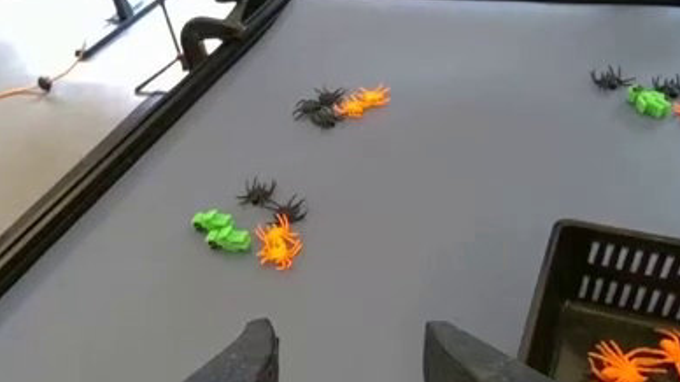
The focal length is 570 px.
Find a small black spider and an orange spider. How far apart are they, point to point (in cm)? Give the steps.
Small black spider: pixel (607, 81), depth ~ 47.0 cm
Orange spider: pixel (623, 370), depth ~ 28.9 cm
Offset in the image plane ~ 22.6 cm
Depth offset = 47.0 - 28.9 = 18.1 cm
Straight-line distance = sqrt(offset in the image plane**2 + depth offset**2) = sqrt(22.6**2 + 18.1**2) = 29.0 cm
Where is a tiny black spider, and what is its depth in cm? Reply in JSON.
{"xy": [673, 88], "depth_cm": 44.7}
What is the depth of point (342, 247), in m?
0.396
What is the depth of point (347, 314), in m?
0.354
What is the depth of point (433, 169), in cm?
43.7
